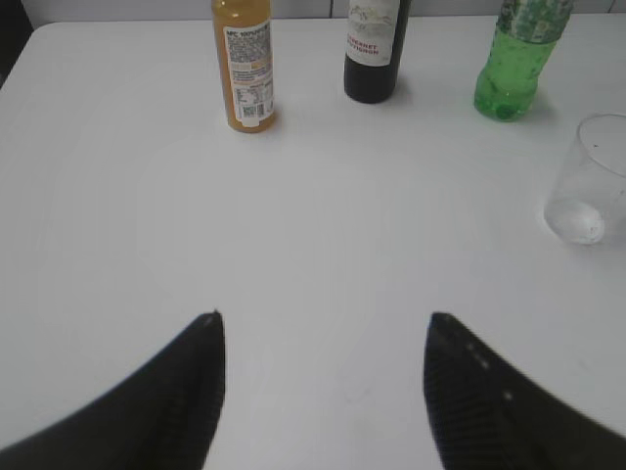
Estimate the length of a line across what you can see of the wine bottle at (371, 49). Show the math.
Physical size: about 5.6 cm
Edges: (347, 48), (401, 52)
Size in the image = sqrt((401 - 347)^2 + (52 - 48)^2) = 54 px
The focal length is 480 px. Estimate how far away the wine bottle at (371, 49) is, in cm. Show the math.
Depth = focal length * physical size / size in the image = 480 * 5.6 / 54 = 49.8 cm
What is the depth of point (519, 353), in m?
0.360
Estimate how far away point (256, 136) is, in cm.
50.6
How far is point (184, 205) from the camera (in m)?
0.444
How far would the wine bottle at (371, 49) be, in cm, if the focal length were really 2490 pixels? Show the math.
Depth = focal length * physical size / size in the image = 2490 * 5.6 / 54 = 258.2 cm
